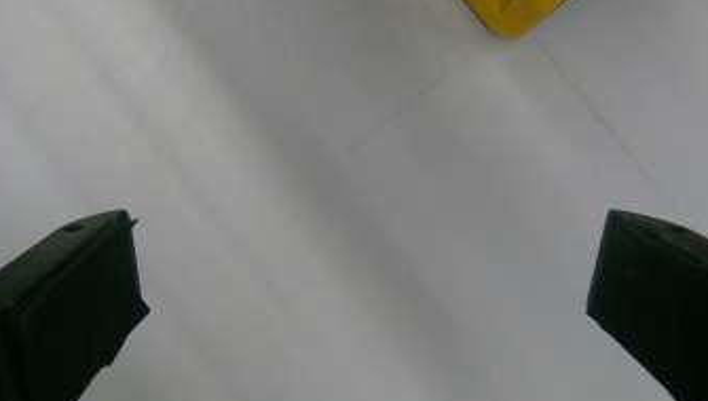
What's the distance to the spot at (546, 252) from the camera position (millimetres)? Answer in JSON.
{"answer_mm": 280}
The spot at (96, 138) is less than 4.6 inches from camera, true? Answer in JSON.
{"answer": false}
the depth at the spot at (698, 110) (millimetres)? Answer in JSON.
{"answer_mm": 297}
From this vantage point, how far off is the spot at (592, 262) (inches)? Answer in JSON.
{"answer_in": 11.1}
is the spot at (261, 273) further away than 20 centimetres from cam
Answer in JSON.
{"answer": true}
